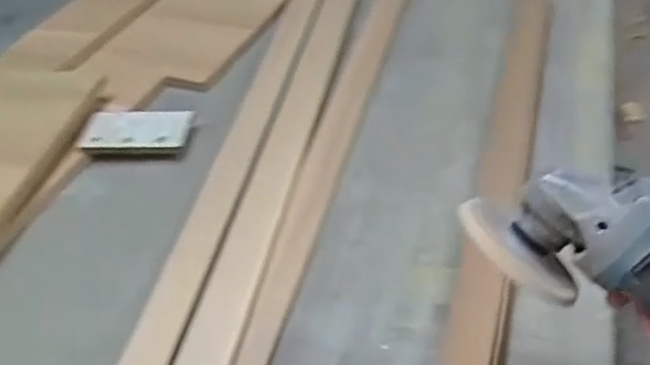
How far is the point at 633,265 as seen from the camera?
40.4cm

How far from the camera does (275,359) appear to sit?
2.091ft

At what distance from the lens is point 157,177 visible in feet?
2.863

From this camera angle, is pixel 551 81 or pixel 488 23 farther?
pixel 488 23

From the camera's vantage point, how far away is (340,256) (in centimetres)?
71.7

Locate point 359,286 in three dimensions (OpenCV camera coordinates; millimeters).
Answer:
(37, 111, 691)

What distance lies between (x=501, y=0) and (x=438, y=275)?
57.9 cm

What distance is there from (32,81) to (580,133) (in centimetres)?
84.0

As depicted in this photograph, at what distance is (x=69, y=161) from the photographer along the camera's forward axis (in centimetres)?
85.3

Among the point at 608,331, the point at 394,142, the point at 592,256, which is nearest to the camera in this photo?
the point at 592,256

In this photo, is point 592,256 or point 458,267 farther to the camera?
point 458,267

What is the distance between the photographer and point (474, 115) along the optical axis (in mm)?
936

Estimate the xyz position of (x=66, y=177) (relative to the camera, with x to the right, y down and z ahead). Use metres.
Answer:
(-0.334, -0.006, 0.835)

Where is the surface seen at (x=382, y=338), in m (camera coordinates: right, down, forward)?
(0.058, 0.155, 0.645)

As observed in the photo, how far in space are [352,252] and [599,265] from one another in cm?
34.4

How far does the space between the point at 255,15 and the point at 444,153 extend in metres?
0.480

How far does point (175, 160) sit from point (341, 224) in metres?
0.273

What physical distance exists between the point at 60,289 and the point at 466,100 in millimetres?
597

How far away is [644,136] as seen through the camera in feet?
5.825

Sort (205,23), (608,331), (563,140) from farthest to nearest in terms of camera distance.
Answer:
1. (205,23)
2. (563,140)
3. (608,331)

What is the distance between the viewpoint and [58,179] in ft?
2.739

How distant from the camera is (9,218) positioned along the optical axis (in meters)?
0.781

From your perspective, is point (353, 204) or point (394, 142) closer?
point (353, 204)
